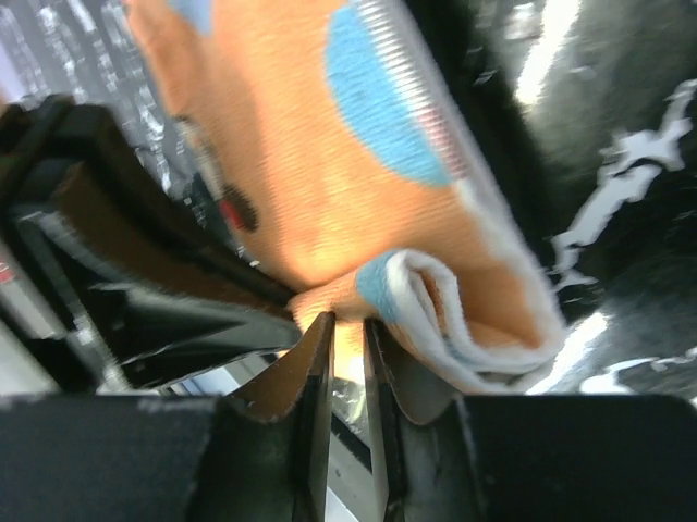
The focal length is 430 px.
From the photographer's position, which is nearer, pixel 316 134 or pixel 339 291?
pixel 316 134

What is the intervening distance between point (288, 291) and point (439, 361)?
0.09m

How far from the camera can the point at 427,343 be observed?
0.11 m

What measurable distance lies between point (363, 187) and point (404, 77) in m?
0.03

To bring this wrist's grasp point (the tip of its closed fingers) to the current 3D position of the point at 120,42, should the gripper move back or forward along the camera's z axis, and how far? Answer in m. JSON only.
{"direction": "forward", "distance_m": 0.095}

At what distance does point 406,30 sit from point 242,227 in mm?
116

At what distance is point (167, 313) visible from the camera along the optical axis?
0.526 ft

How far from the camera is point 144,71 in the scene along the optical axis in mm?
240

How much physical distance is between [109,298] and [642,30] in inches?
6.27

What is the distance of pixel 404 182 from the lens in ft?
0.37

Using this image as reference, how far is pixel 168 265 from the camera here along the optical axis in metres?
0.15

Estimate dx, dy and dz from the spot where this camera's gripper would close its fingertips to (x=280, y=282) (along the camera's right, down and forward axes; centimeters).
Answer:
(-3.0, -1.2, 3.9)

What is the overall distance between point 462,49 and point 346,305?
8.3 cm

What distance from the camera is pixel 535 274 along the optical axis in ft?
0.36

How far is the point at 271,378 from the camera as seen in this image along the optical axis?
0.09 metres

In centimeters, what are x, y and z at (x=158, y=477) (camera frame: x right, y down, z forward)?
(-1.4, 1.5, 3.0)

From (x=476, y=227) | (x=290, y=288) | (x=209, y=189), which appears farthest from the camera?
(x=209, y=189)

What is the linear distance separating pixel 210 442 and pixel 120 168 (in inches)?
5.11

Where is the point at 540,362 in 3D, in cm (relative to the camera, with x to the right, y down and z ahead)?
(5.2, 2.7, 11.8)

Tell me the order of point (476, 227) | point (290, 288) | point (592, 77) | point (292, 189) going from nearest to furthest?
point (592, 77) < point (476, 227) < point (292, 189) < point (290, 288)

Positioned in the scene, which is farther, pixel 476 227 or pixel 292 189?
pixel 292 189

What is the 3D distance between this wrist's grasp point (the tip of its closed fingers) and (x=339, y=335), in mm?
15

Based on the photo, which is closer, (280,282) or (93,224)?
(93,224)

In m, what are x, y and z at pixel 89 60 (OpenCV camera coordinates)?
(-0.186, -0.145, 0.298)

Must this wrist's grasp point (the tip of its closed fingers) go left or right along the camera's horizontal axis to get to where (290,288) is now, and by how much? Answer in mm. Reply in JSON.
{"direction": "left", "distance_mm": 26}

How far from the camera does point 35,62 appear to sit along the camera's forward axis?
1.376 feet

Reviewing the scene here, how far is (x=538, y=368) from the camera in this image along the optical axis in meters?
0.12
